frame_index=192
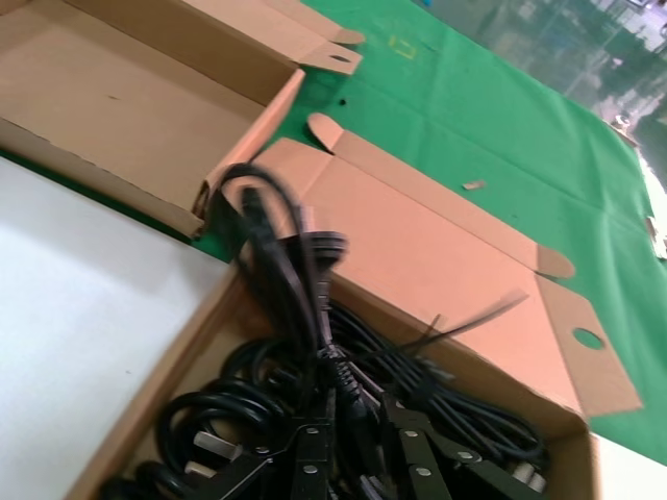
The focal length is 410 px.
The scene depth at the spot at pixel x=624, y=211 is 0.558 m.
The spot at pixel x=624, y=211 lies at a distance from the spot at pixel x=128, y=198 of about 0.610 m.
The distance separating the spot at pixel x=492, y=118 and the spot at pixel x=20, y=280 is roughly 0.550 m.
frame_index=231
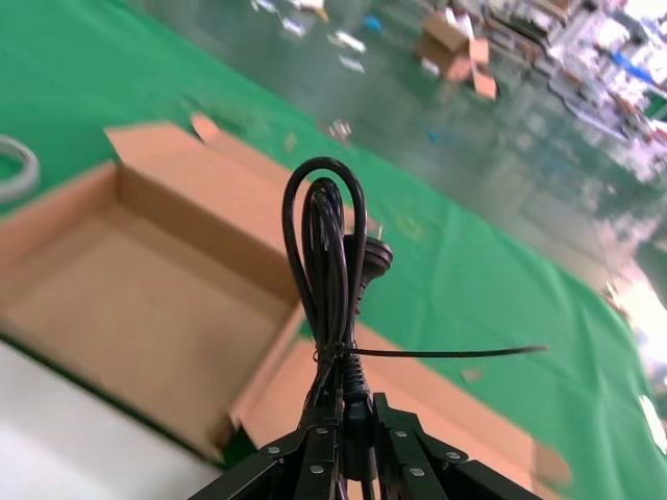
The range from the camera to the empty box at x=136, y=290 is 0.379 m.
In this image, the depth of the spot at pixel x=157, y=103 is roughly 0.592 m.
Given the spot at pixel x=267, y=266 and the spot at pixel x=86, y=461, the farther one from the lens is the spot at pixel x=267, y=266.
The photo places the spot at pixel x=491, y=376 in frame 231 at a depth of 0.498 m.
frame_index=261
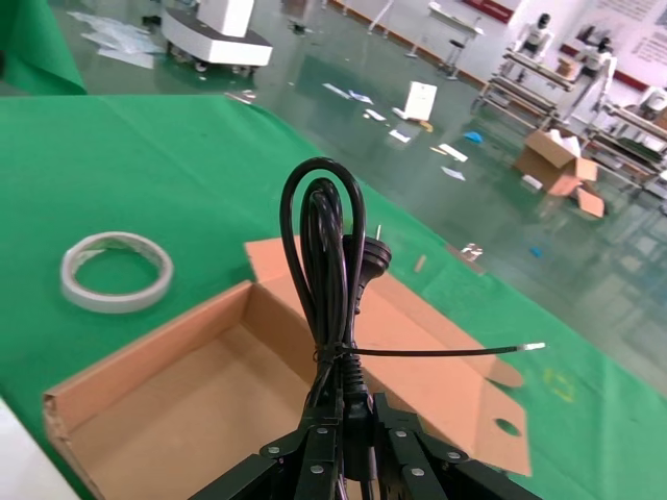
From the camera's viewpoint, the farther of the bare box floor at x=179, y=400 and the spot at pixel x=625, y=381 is the spot at pixel x=625, y=381.
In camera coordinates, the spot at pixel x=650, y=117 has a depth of 5.443 m.
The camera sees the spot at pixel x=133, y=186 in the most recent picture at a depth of 0.486 m.
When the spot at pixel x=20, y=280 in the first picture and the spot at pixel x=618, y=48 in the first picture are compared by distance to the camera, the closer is the spot at pixel x=20, y=280 in the first picture.
